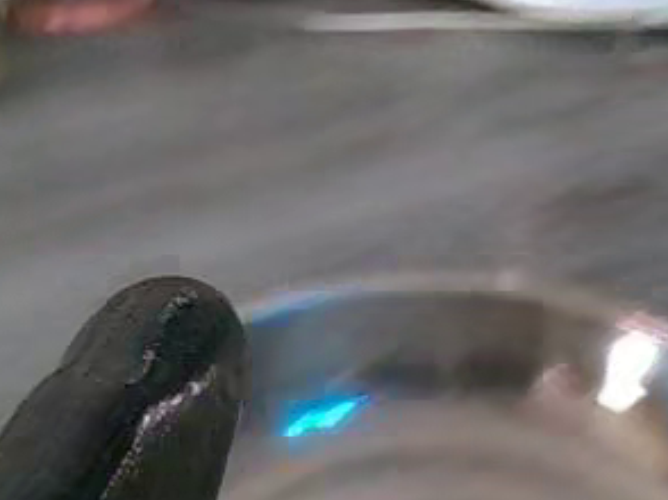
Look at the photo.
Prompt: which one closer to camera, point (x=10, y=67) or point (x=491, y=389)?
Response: point (x=491, y=389)

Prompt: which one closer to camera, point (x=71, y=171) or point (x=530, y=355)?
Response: point (x=530, y=355)

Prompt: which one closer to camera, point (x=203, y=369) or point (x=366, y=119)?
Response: point (x=203, y=369)

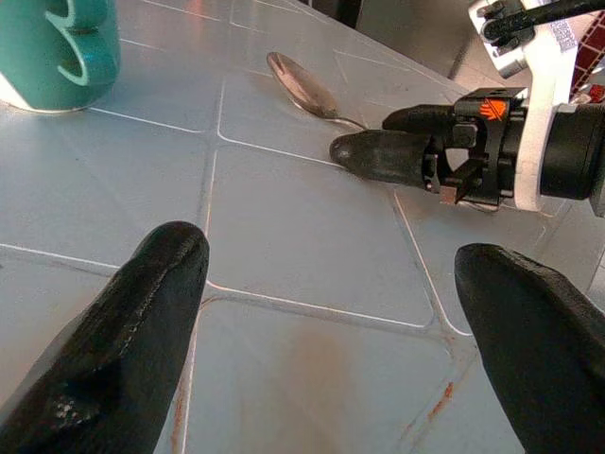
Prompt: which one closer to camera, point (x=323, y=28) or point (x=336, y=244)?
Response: point (x=336, y=244)

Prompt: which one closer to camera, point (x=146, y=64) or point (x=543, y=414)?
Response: point (x=543, y=414)

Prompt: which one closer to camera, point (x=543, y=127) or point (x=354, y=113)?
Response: point (x=543, y=127)

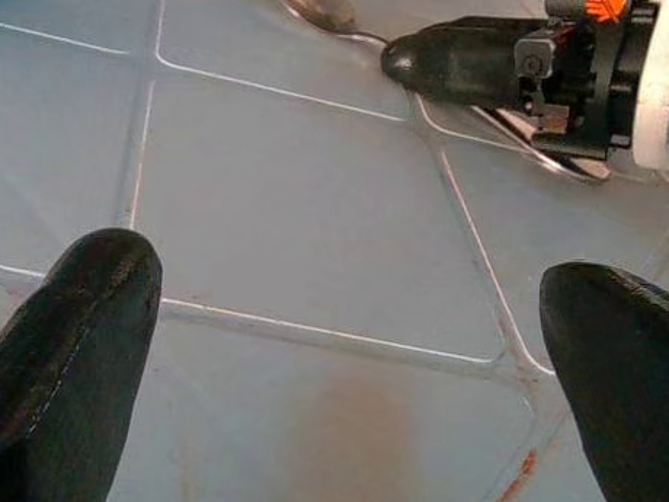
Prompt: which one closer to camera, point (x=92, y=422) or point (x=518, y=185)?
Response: point (x=92, y=422)

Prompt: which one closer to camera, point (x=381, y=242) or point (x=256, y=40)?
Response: point (x=381, y=242)

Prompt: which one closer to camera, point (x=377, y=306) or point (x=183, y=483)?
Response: point (x=183, y=483)

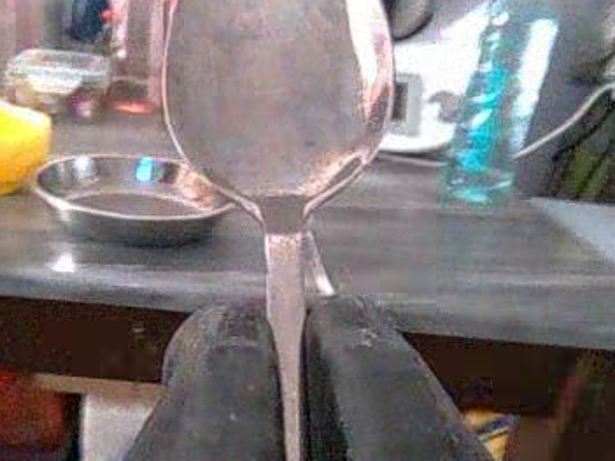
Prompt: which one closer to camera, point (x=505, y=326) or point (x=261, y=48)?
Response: point (x=261, y=48)

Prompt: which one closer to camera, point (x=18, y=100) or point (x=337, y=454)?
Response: point (x=337, y=454)

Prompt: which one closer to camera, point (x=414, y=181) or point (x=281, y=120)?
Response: point (x=281, y=120)

